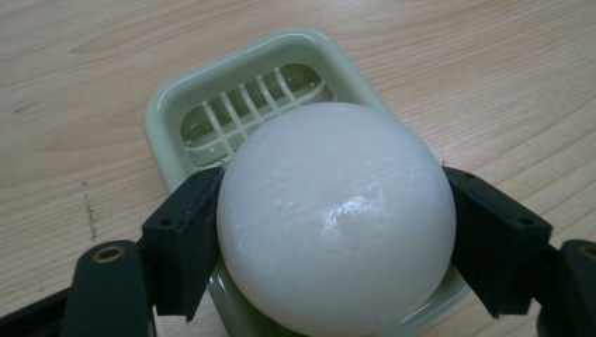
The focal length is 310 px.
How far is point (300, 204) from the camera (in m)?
0.069
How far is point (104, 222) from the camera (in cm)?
13.4
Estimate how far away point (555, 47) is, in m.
0.165
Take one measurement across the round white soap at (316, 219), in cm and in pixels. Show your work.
True span ≈ 5.9 cm
Edge pixels: (217, 219), (454, 219)
Span in pixels = 454 - 217 = 237 px
